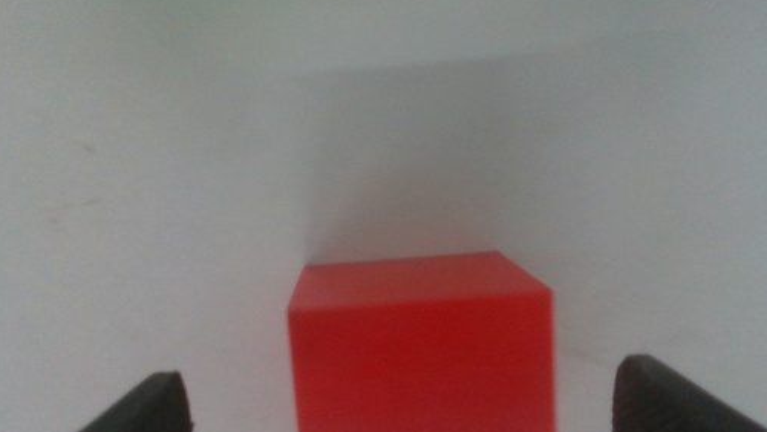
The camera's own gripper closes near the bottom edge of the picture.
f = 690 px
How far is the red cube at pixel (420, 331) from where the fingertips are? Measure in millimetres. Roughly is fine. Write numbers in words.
Eighteen millimetres
